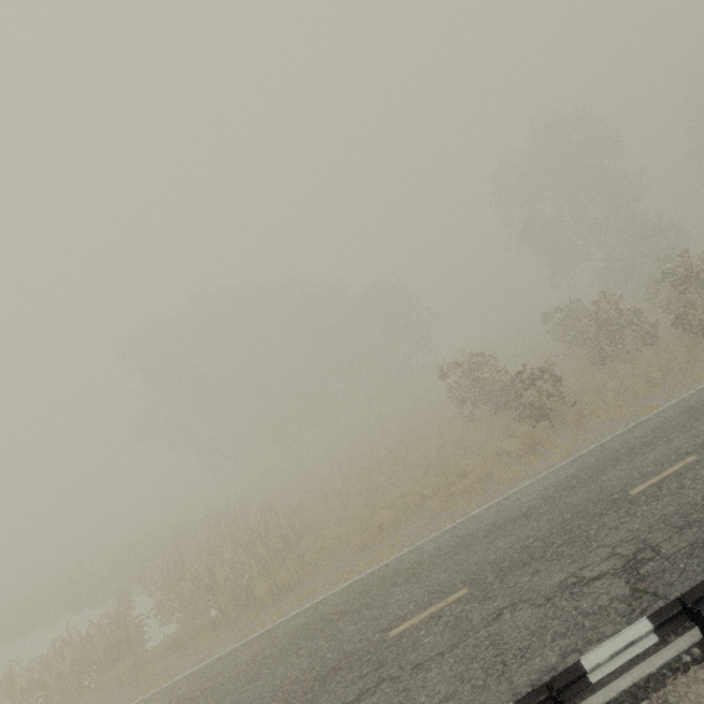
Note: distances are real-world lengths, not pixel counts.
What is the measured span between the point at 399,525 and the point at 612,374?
1197cm

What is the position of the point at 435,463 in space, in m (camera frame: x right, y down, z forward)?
(3.57, 4.62, 20.17)

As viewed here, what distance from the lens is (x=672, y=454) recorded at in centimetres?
1093

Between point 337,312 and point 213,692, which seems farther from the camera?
point 337,312

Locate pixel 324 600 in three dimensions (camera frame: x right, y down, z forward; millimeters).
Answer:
(-689, 6405, 13011)

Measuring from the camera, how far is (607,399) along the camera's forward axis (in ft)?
55.8

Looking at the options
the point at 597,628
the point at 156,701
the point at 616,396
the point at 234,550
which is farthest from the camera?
the point at 234,550

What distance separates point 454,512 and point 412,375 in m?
31.0

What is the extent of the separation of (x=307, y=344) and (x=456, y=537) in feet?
102

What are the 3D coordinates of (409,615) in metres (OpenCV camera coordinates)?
(1.20, 5.32, 10.12)

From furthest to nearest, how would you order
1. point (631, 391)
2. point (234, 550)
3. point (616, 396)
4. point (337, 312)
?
point (337, 312)
point (234, 550)
point (616, 396)
point (631, 391)

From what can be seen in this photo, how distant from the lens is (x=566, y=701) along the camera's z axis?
6.54m

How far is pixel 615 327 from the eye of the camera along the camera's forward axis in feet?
70.4

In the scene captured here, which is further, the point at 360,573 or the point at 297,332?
the point at 297,332

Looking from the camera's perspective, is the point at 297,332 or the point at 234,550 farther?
the point at 297,332

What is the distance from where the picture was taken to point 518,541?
10.7 metres

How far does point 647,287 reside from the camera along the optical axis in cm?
2939

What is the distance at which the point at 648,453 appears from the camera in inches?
456

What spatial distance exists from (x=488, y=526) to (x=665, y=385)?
9.24m
